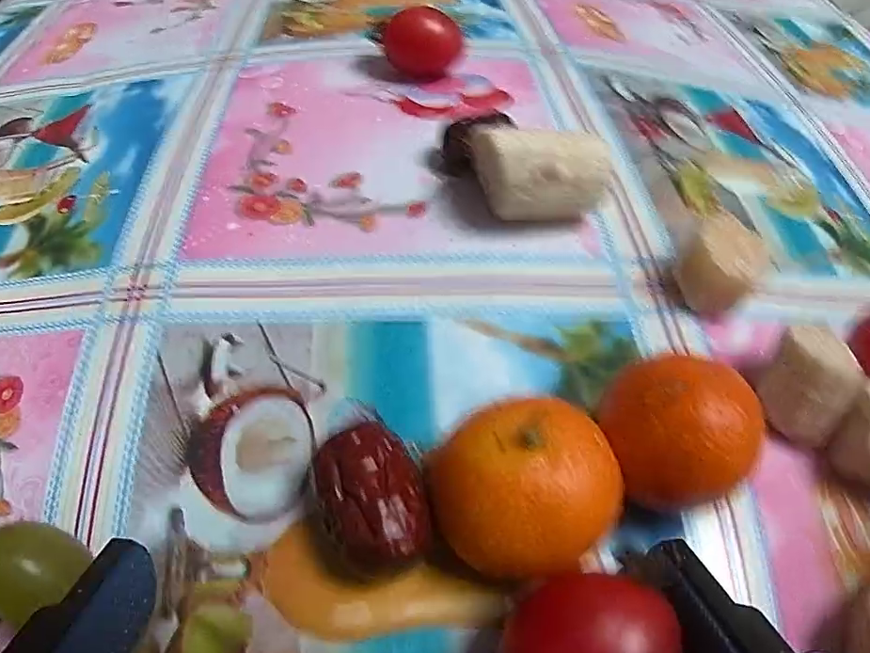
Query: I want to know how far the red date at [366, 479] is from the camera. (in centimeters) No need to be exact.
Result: Close to 11 centimeters.
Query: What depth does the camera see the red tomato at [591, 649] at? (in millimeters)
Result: The depth is 81 millimeters.
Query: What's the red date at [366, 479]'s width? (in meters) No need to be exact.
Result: That'd be about 0.02 meters.
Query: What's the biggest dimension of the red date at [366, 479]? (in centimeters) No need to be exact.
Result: About 3 centimeters.
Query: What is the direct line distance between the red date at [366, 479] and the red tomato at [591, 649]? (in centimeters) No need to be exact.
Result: My estimate is 5 centimeters.
